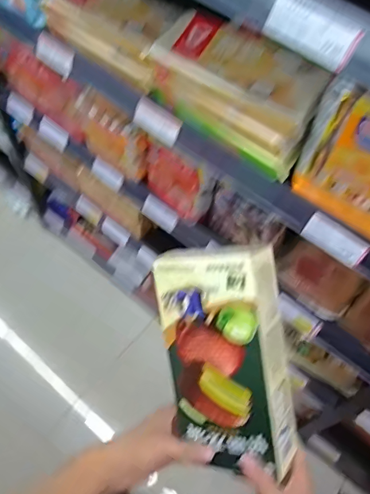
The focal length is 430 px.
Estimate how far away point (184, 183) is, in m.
0.910
